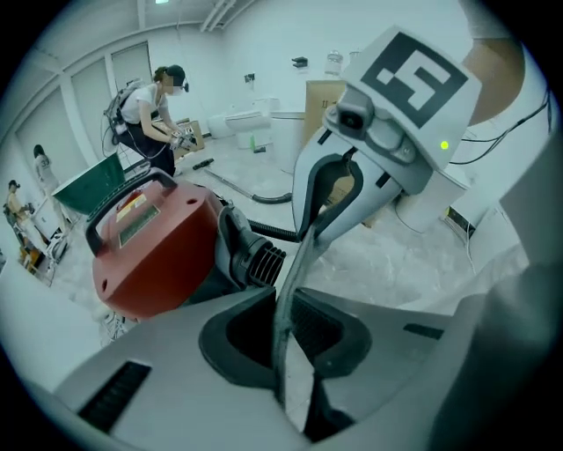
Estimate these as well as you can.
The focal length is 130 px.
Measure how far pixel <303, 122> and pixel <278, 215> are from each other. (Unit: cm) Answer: I get 62.5 cm.
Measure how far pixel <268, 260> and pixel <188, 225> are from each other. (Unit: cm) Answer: I get 8.4 cm.
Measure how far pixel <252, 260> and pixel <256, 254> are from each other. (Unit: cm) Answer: I get 0.8 cm.
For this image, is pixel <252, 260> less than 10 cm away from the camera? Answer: No.
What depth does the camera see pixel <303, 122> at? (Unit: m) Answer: Its depth is about 0.731 m.
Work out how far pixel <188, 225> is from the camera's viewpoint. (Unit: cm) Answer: Its depth is about 10.8 cm.
